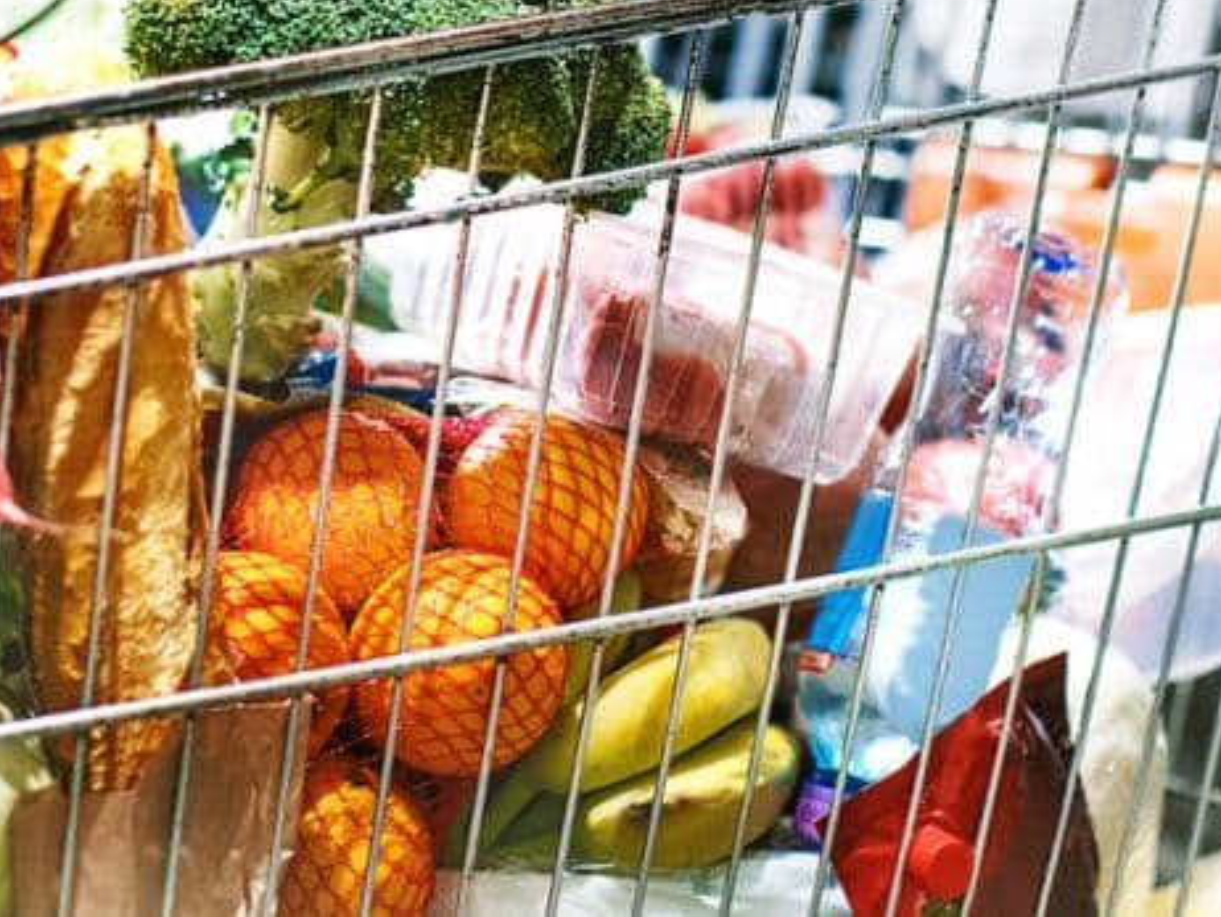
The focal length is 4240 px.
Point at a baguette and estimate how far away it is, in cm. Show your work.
Pixel: (109, 458)
Opposite edges: (109, 788), (114, 133)
Size in pixels = sqrt((114 - 109)^2 + (788 - 133)^2) = 655 px
Real size ≈ 21.7 cm
Distance from the camera = focal length * real size / size in pixels = 4240 * 21.7 / 655 = 140.5 cm
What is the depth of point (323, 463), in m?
1.440
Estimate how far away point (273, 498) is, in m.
1.470
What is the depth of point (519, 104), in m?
1.430
